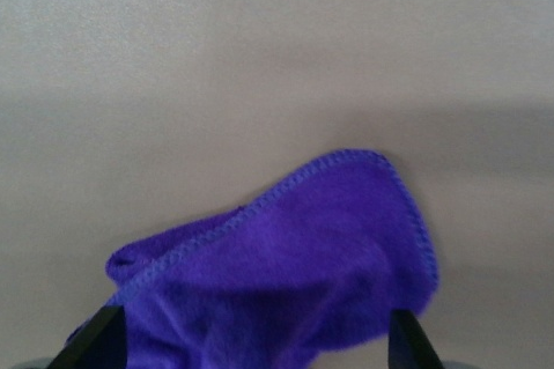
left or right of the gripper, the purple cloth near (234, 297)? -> Left, judging by the image.
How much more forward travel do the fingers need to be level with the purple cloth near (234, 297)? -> 0.010 meters ahead.
